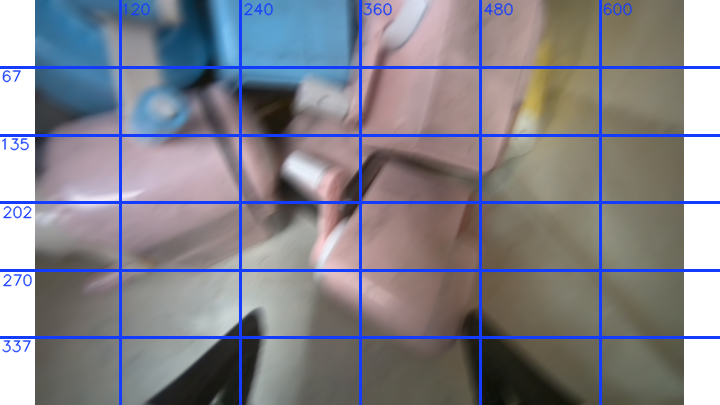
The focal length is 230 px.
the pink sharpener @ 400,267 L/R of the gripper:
Right
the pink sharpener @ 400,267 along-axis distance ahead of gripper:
11 mm
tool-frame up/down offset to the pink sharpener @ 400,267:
Up by 21 mm
